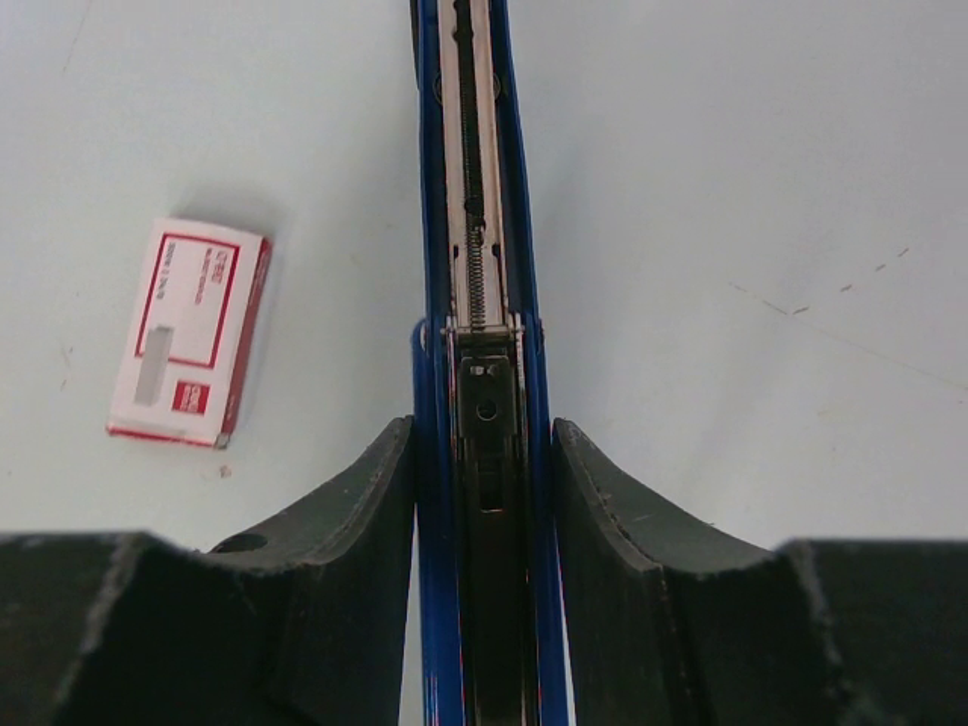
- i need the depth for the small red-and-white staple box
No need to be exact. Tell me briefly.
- Around 19 cm.
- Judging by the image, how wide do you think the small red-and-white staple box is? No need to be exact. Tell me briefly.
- The small red-and-white staple box: about 4 cm.
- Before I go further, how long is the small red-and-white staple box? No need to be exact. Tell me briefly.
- I'd say 7 cm.
